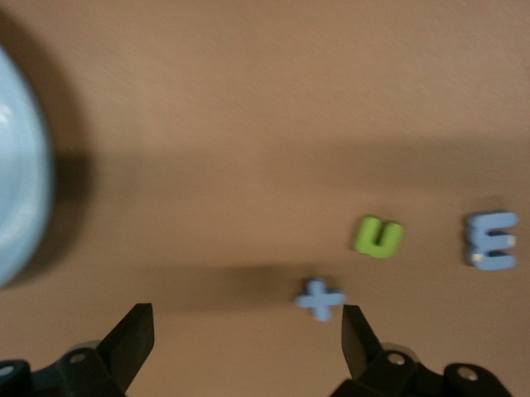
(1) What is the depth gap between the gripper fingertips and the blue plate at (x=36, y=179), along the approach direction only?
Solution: around 1.8 centimetres
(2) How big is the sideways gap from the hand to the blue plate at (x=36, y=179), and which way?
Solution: left by 11.8 centimetres
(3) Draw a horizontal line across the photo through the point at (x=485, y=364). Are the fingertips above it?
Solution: yes
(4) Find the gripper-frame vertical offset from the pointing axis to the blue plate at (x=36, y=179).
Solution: up by 7.3 centimetres
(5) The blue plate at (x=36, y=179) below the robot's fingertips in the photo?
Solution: no
